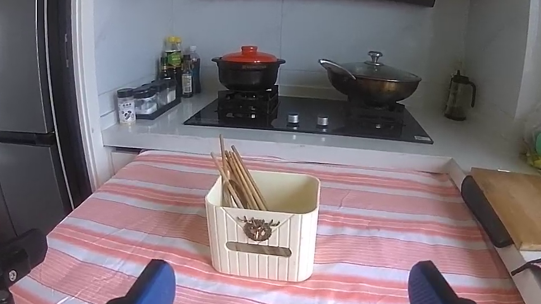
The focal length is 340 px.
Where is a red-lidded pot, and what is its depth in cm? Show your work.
Pixel: (247, 69)
Edges: (218, 68), (278, 68)
Size in pixels = 278 - 218 = 60 px
Physical size ~ 20.1 cm
Distance = focal length * physical size / size in pixels = 340 * 20.1 / 60 = 113.9 cm
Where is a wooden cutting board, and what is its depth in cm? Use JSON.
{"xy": [533, 213], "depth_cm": 55.1}
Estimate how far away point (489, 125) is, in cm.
103.3
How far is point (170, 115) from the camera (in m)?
1.099
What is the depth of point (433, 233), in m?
0.622
